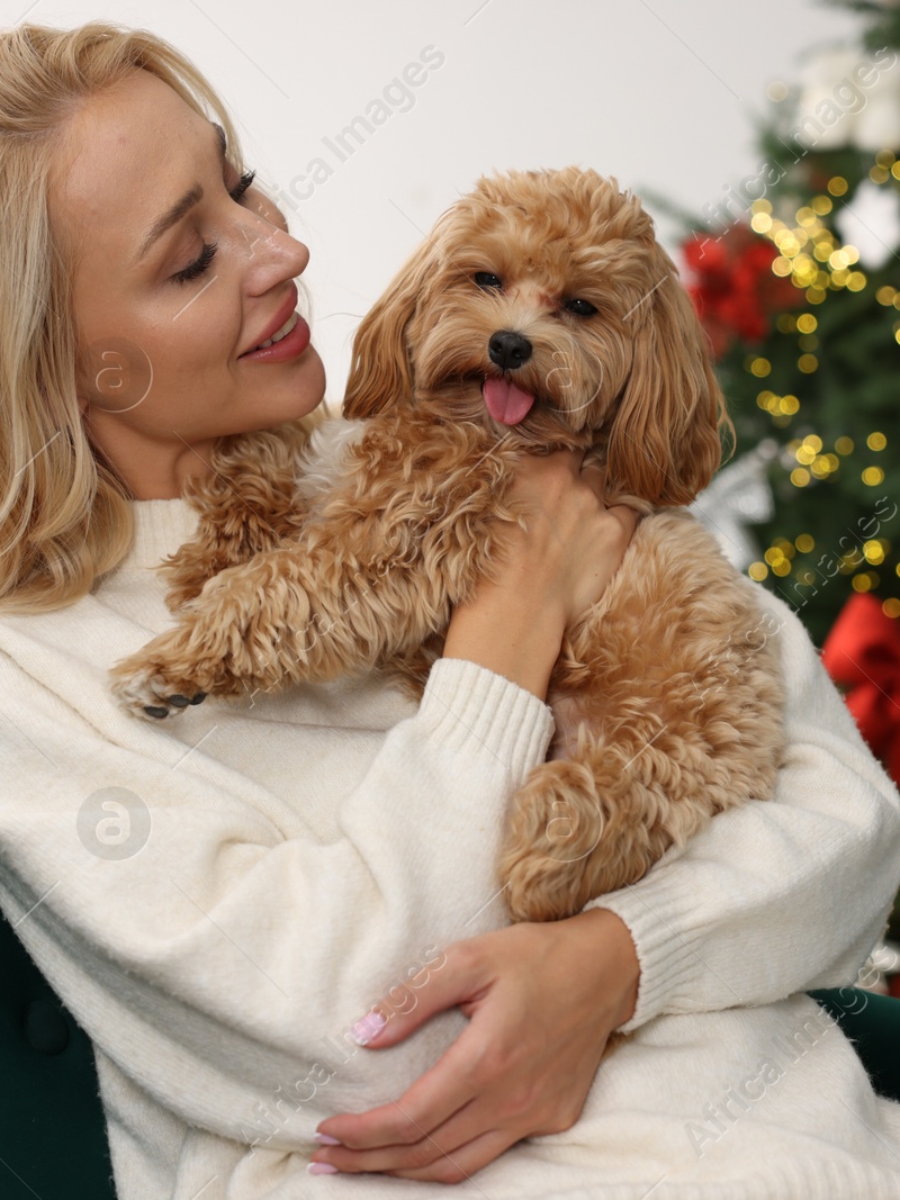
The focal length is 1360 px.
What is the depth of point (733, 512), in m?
3.377
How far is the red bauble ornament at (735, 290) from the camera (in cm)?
319.3
